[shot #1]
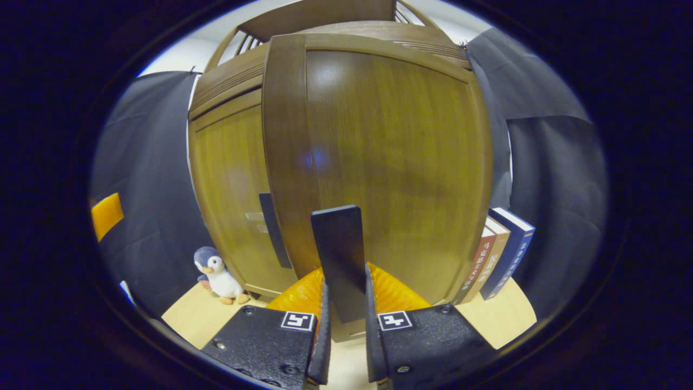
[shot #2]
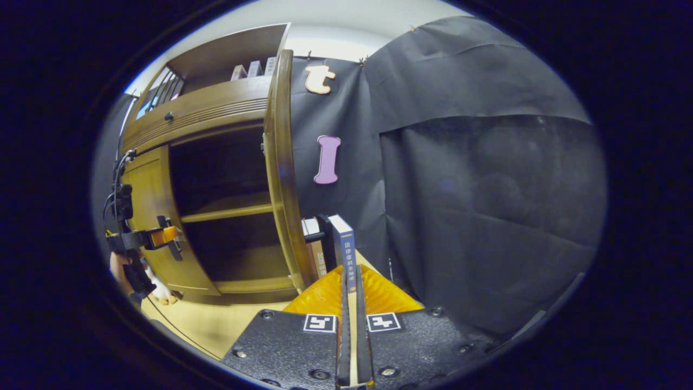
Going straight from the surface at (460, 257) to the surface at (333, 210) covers 84 cm.
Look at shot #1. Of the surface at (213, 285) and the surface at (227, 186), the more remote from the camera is the surface at (213, 285).
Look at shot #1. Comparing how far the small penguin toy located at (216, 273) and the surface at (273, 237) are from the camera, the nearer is the surface at (273, 237).
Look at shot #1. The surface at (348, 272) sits 11 cm from the camera.
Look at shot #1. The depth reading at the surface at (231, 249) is 33 cm.
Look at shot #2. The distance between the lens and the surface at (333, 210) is 117 cm.
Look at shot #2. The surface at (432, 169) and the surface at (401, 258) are 72 cm apart.
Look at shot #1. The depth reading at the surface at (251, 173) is 25 cm.
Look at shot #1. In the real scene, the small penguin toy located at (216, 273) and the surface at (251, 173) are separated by 42 cm, point to point.
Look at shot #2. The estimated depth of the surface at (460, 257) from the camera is 60 cm.
